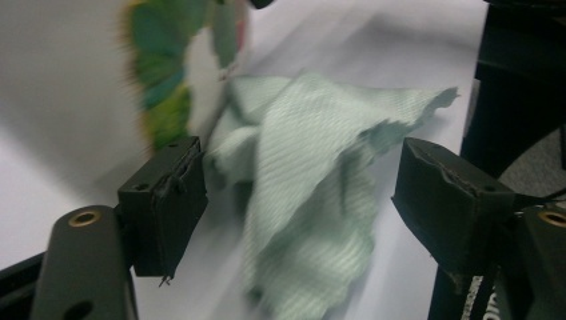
point [219, 228] vs the crumpled pale green cloth located at [314, 134] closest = the crumpled pale green cloth located at [314, 134]
the blurred book located at [160, 80] distance from viewpoint = 0.12 m
deeper of point [148, 290] and point [293, 64] = point [293, 64]
distance camera to point [63, 279] = 0.05 m
front-most of point [439, 111], point [96, 216] = point [96, 216]
point [330, 98] depth value = 0.14 m
distance between point [439, 111] and the crumpled pale green cloth located at [314, 134] = 0.13 m
